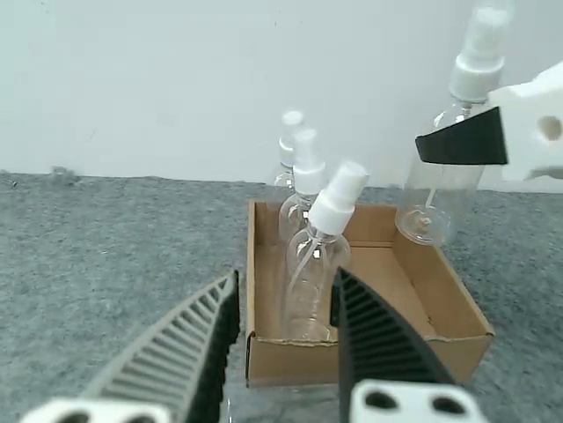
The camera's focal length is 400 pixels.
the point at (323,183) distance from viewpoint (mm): 267
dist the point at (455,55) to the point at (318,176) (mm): 289
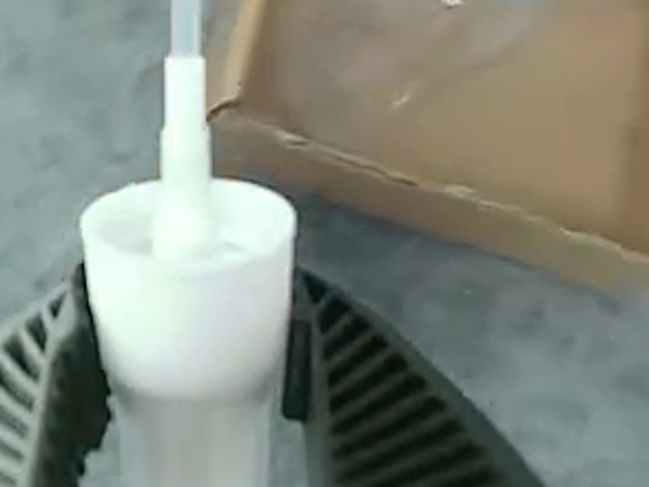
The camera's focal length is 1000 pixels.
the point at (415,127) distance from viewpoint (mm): 343
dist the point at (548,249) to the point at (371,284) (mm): 56
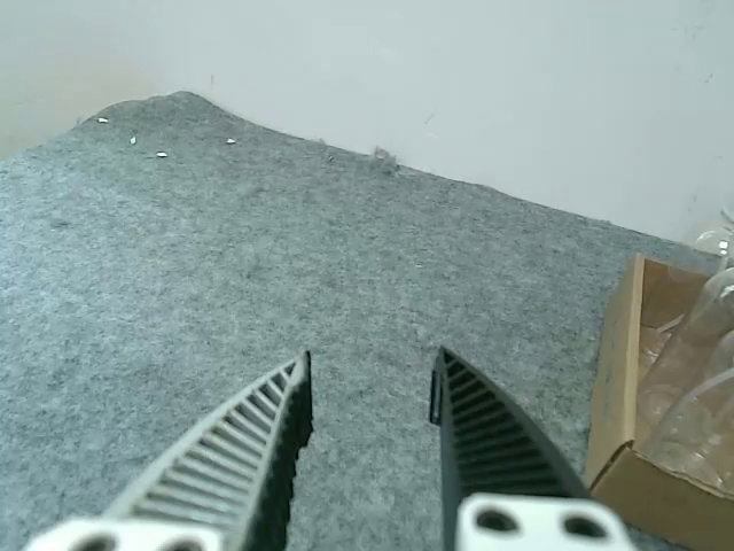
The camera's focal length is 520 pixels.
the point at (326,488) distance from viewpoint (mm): 253
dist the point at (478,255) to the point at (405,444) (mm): 190
